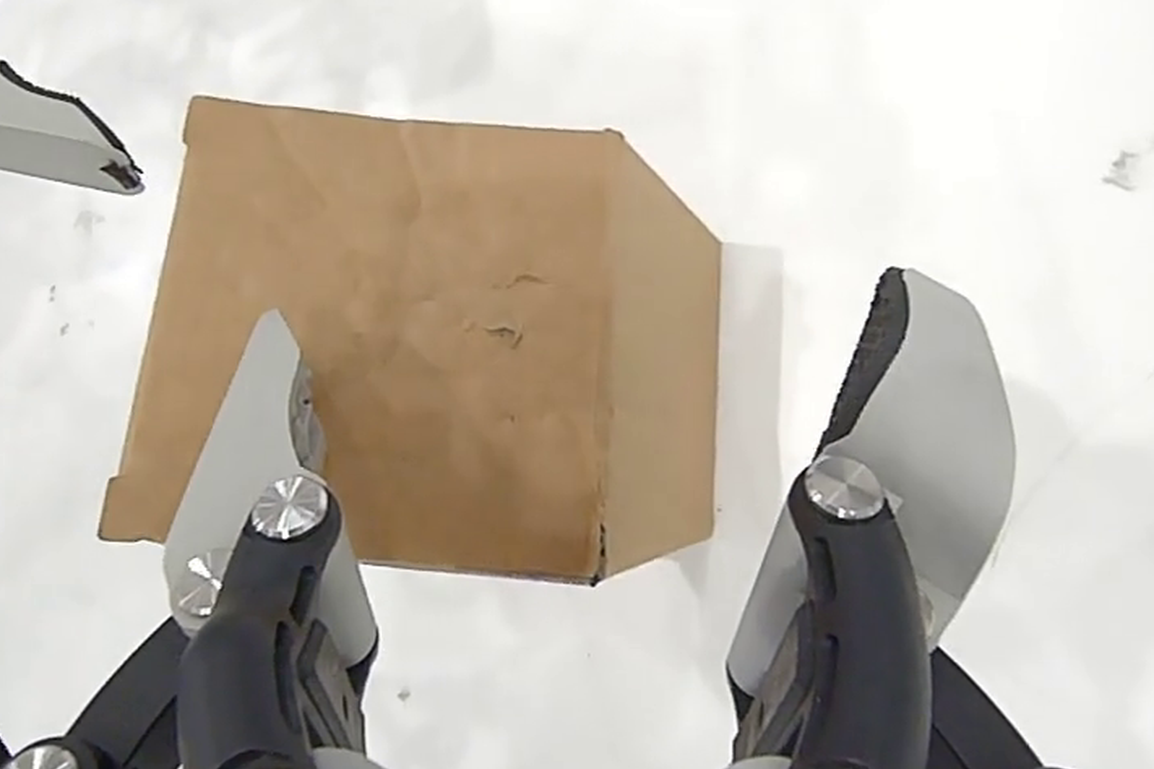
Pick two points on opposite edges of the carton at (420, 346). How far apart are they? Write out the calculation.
Actual size ≈ 7.6 cm
Endpoints: (401, 566), (441, 122)
Size in the image = √((441 - 401)² + (566 - 122)²) = 446 px
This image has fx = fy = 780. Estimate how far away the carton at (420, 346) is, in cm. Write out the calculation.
Distance from the camera = focal length × actual size / size in the image = 780 × 7.6 / 446 = 13.3 cm
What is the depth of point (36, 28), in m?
0.39
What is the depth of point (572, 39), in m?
0.25
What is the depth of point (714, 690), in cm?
19.6
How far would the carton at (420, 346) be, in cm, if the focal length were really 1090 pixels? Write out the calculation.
Distance from the camera = focal length × actual size / size in the image = 1090 × 7.6 / 446 = 18.6 cm
